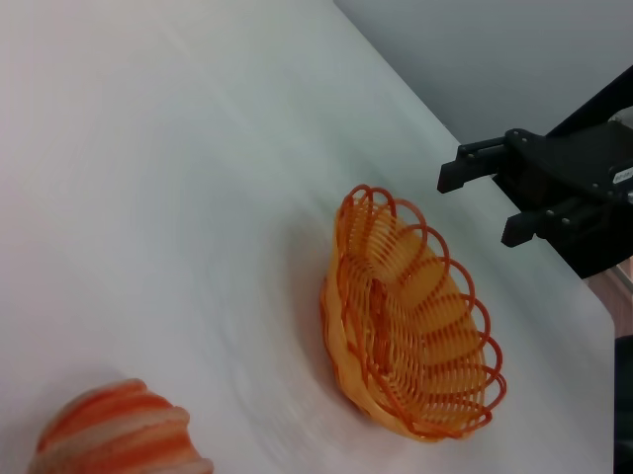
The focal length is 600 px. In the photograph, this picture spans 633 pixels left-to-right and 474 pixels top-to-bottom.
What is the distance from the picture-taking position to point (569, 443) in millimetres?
475

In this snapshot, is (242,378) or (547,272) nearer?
(242,378)

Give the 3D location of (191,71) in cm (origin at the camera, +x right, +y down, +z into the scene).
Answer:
(-8.7, -12.4, 44.5)

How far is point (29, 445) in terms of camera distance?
8.56 inches

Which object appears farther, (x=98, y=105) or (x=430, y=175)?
(x=430, y=175)

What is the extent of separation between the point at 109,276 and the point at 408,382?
0.615 ft

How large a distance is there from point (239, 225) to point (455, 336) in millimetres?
155

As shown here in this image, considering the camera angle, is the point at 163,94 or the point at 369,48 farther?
the point at 369,48

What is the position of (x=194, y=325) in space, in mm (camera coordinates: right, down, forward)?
(-57, 43, 299)

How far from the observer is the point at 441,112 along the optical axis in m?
0.788

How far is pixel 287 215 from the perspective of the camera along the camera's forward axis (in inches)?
16.22

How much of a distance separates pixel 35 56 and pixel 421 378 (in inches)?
11.65

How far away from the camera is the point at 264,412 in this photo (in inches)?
11.61

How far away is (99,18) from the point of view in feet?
1.343

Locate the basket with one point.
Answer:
(396, 326)

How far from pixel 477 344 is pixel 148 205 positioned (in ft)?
0.705

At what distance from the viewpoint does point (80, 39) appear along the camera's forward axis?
1.248ft

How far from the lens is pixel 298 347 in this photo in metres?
0.338
